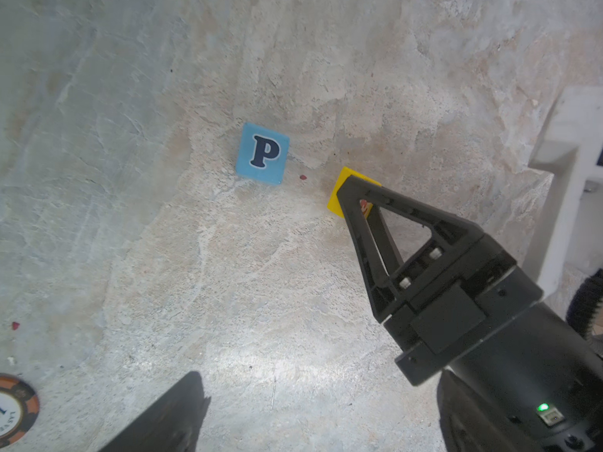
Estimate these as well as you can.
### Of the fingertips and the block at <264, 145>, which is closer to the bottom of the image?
the fingertips

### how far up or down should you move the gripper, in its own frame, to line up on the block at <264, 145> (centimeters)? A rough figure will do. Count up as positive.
6

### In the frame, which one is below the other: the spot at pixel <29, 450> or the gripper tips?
the spot at pixel <29, 450>

